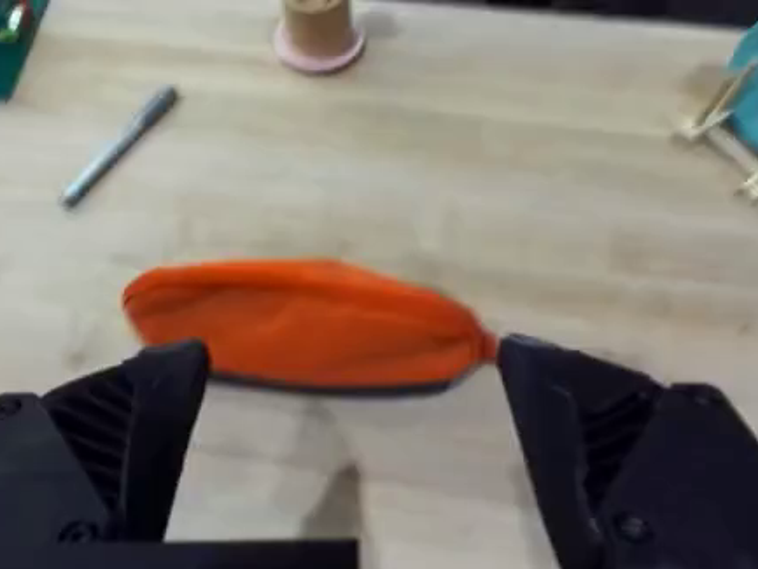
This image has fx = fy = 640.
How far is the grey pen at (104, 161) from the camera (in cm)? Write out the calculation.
Actual span ≈ 13.9 cm
Opposite edges: (63, 205), (174, 89)
Apparent span = √((174 − 63)² + (205 − 89)²) = 161 px
Depth = focal length × actual span ÷ apparent span = 640 × 13.9 ÷ 161 = 55.3 cm
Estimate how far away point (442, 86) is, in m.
0.562
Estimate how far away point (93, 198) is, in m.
0.521
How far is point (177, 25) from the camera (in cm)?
60.3
